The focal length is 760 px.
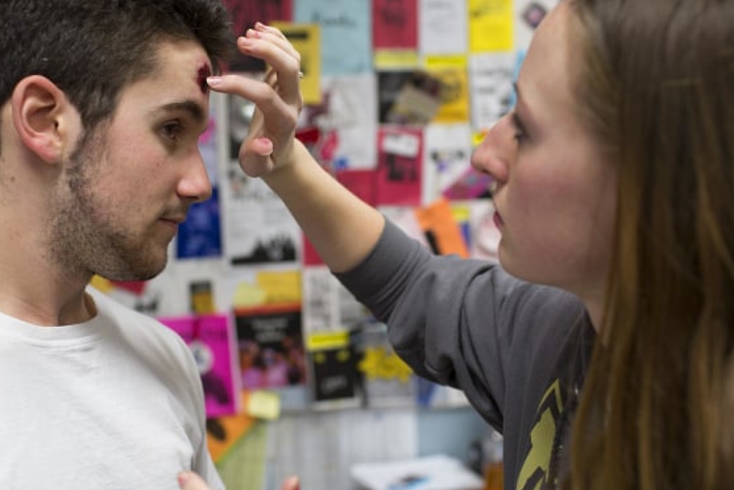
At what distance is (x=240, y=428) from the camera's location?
214 centimetres

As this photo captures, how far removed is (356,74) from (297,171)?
3.44 feet

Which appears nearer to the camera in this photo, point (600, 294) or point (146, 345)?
point (600, 294)

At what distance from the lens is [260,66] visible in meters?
2.05

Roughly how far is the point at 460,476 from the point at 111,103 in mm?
1590

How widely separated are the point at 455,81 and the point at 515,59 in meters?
0.19

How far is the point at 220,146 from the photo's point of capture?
2083 mm

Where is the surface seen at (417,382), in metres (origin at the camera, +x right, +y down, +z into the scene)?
(0.14, 0.40, 2.23)

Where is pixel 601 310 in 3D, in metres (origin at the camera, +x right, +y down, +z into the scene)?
(0.26, 0.07, 0.86)

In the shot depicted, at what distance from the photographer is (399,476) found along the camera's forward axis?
86.1 inches

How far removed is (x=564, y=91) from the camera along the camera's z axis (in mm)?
786

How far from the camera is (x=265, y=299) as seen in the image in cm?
214

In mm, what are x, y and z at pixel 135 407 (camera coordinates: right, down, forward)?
(-323, 227, 1044)

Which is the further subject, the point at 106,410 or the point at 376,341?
the point at 376,341

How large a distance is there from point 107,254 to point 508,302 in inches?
22.7

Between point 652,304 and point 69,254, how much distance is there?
2.39 ft

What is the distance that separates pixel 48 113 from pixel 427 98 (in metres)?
1.37

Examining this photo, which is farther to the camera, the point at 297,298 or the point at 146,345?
the point at 297,298

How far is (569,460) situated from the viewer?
802 mm

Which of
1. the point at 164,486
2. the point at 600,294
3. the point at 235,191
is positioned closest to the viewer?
the point at 600,294

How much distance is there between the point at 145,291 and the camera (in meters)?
2.08

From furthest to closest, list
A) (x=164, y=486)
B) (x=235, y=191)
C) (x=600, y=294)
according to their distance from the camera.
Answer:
(x=235, y=191) → (x=164, y=486) → (x=600, y=294)

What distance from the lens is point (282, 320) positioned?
84.5 inches
